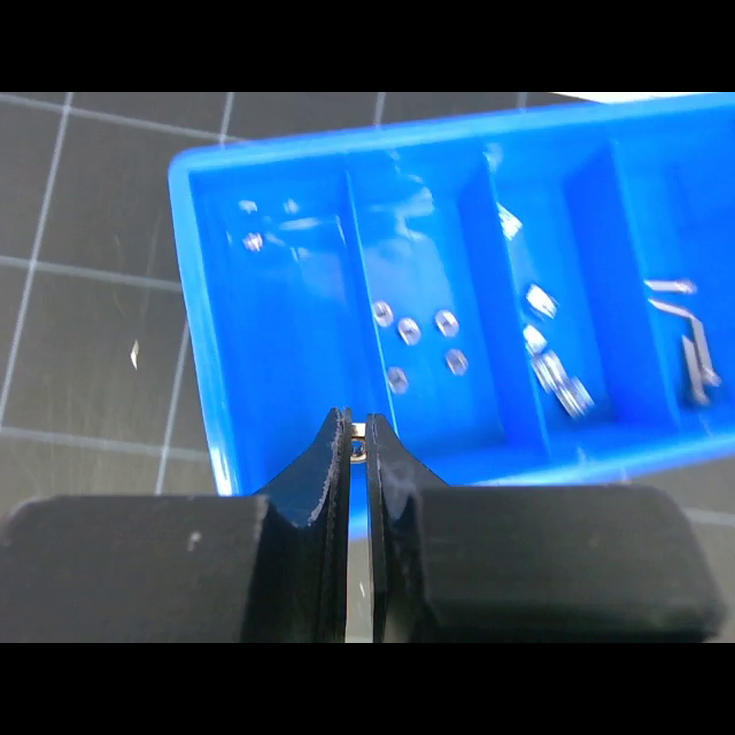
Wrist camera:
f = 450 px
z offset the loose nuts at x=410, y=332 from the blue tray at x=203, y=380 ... 4 inches.
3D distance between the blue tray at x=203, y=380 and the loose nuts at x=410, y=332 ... 6 inches.
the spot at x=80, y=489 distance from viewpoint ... 11 inches.
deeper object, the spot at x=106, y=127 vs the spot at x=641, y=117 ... The spot at x=106, y=127.
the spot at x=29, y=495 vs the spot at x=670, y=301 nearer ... The spot at x=29, y=495.
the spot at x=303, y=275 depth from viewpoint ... 12 inches.
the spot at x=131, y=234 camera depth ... 12 inches.
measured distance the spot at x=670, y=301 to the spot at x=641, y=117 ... 5 inches.
